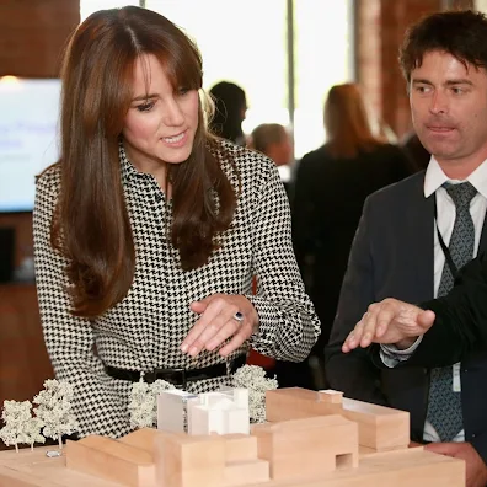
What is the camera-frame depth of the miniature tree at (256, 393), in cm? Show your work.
Opposite edges: (255, 365), (255, 423)
Real size across the line of sight ≈ 11.9 cm
Size in the image = 423 − 365 = 58 px
Focal length ≈ 1120 px
Depth = focal length × real size ÷ size in the image = 1120 × 11.9 ÷ 58 = 229.8 cm
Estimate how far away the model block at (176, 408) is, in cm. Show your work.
Opposite edges: (176, 388), (176, 432)
Real size across the line of sight ≈ 7.5 cm
Size in the image = 432 − 388 = 44 px
Depth = focal length × real size ÷ size in the image = 1120 × 7.5 ÷ 44 = 190.9 cm
